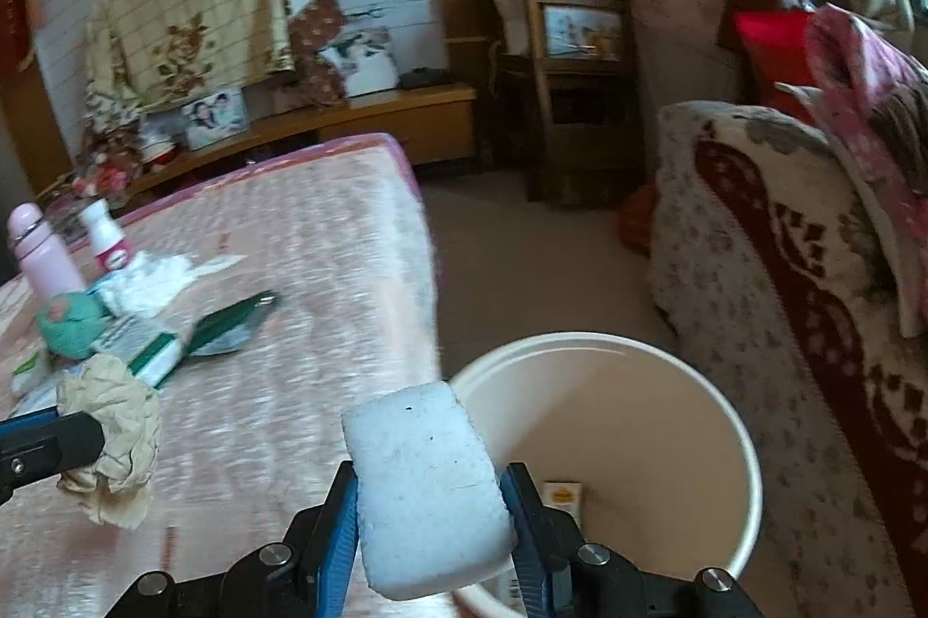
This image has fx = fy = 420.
(1) Taking x as the pixel column, increasing rightward, which object would argmax over x return: the small white bottle at [104, 233] or the white foam block at [434, 522]?
Solution: the white foam block
(2) If you edit the photo so the white foam block at [434, 522] and the small white bottle at [104, 233] trade places, would the small white bottle at [104, 233] then be on the left or right of the white foam block at [434, 522]?
Solution: right
(3) If you slide a sheet of paper up over the printed photo from its bottom edge, which of the white foam block at [434, 522] or the small white bottle at [104, 233] gets hidden first?
Solution: the white foam block
(4) If this scene were split into depth-ordered layers for compositing, would the layer for the small white bottle at [104, 233] sit above the layer for the white foam block at [434, 522]?
Solution: no
